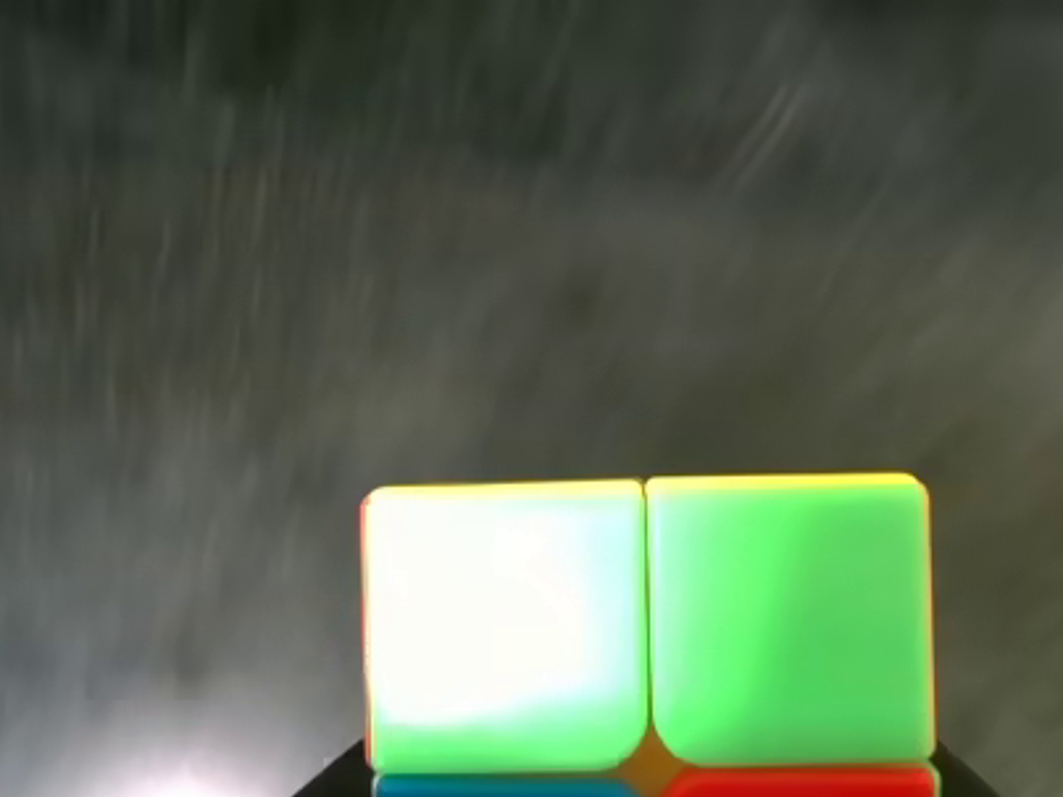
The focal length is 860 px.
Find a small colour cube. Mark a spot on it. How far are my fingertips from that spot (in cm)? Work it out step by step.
Where the fingertips would meet: at (658, 746), depth ≈ 9.9 cm
Small colour cube: at (793, 648), depth ≈ 7.8 cm
Forward = object depth - fingertip depth = 7.8 - 9.9 = -2.1 cm
Right of the fingertips ≈ 1.2 cm
Down from the fingertips ≈ -1.6 cm
Total distance = √(forward² + right² + down²) = √((-2.1)² + 1.2² + (-1.6)²) = 2.9 cm
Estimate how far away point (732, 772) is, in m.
0.08
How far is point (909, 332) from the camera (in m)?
0.23
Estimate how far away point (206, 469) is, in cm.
20.0
